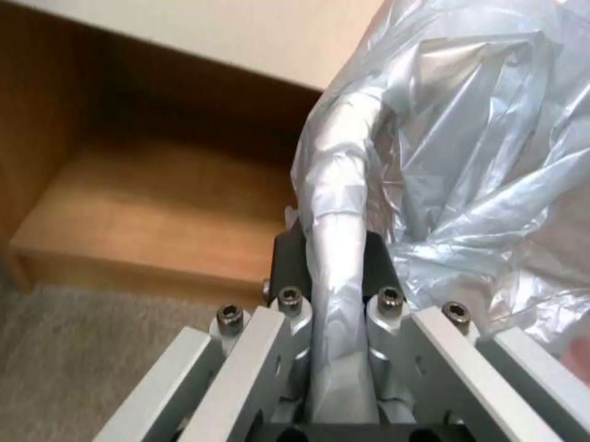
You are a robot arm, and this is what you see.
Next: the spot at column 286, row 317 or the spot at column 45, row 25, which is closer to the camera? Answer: the spot at column 286, row 317
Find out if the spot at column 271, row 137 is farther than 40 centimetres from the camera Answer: yes
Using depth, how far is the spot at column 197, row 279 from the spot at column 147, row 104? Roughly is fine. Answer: 29 centimetres
